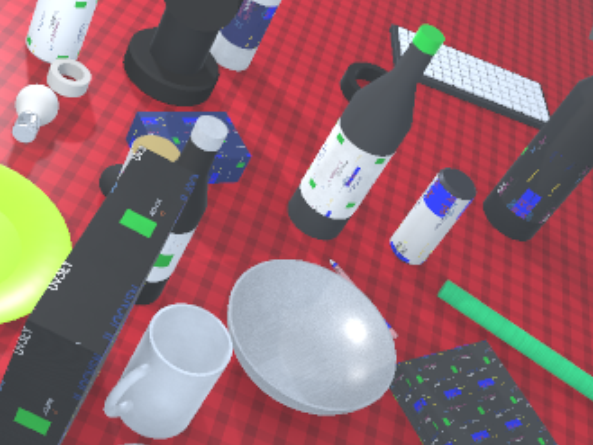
- farther from camera: the can at (x=433, y=217) or the spot at (x=116, y=393)?
- The can at (x=433, y=217).
- how far is the can at (x=433, y=217) from the hammer at (x=572, y=375) in real life
- ~264 mm.
- Quick one: depth of the hammer at (x=572, y=375)?
- ~1205 mm.
- The spot at (x=343, y=166) or the spot at (x=139, y=357), farther from camera?
- The spot at (x=343, y=166).
- Give me the depth of the spot at (x=222, y=33).
- ~1348 mm.
- How far into the scene is the spot at (x=568, y=98), counting from the camera?
- ~1274 mm.
- What's the z-distance of the spot at (x=467, y=65) from the camera?
- ~1652 mm.
